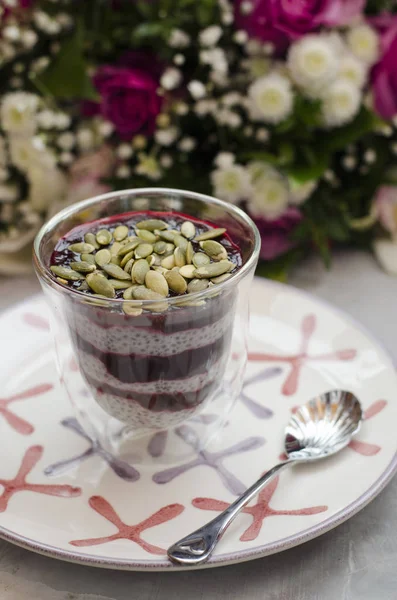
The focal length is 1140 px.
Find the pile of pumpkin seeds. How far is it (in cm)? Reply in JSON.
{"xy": [146, 263], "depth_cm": 41.6}
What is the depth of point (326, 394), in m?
0.47
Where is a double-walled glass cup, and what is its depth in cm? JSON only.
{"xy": [154, 340], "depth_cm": 40.8}
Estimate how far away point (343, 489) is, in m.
0.42
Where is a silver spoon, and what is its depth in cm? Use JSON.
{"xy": [301, 446], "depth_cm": 44.7}
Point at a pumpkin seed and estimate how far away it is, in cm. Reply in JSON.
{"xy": [212, 270], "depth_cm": 41.6}
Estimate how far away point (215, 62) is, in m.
0.57
